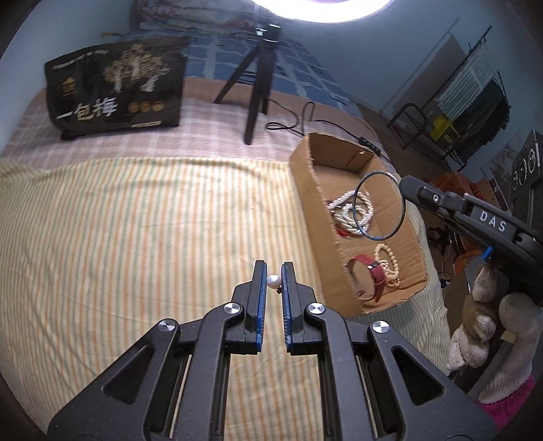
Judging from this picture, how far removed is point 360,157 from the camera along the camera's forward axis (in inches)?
13.92

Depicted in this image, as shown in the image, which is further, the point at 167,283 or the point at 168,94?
the point at 168,94

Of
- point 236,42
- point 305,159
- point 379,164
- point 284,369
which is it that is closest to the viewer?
point 284,369

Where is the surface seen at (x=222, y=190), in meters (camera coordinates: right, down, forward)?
(-0.062, -0.038, 0.263)

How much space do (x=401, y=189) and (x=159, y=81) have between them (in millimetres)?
320

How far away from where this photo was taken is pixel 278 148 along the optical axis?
348 millimetres

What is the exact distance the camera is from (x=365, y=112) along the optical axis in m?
1.60

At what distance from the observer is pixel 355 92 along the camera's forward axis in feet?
5.16

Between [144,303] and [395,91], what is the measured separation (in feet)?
7.68

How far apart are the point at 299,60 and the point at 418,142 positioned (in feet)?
6.19

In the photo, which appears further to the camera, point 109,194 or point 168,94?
point 168,94

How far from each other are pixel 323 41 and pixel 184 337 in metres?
1.80

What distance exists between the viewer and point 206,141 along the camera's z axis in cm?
29.6

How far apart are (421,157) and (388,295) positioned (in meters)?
2.10

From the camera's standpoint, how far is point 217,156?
0.935 feet

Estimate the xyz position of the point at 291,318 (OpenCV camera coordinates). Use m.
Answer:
(0.008, 0.038, 0.075)

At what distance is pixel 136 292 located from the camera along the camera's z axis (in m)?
0.17

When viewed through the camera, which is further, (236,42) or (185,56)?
(236,42)

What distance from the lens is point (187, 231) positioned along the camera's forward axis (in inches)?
8.78

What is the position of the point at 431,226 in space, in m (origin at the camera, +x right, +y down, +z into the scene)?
(1.065, 0.047, 1.104)

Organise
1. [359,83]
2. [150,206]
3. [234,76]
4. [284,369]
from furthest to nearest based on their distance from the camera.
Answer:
[359,83]
[234,76]
[150,206]
[284,369]

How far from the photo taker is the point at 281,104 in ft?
1.42

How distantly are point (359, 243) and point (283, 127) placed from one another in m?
0.26
